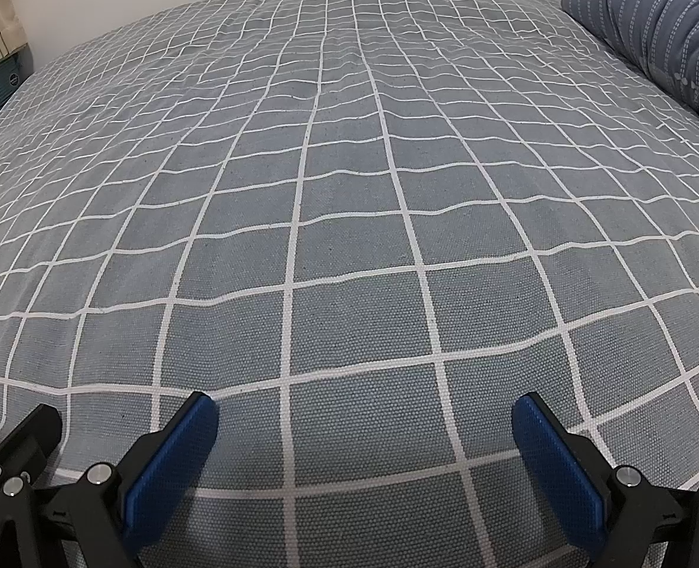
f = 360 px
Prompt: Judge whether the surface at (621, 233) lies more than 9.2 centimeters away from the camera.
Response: yep

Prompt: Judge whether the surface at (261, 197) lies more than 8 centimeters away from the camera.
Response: yep

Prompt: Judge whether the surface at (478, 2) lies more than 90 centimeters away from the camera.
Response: nope

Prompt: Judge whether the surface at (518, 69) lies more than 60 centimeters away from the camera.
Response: nope

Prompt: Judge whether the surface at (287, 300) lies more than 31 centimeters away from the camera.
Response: nope

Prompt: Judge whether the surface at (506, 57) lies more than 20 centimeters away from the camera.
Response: yep

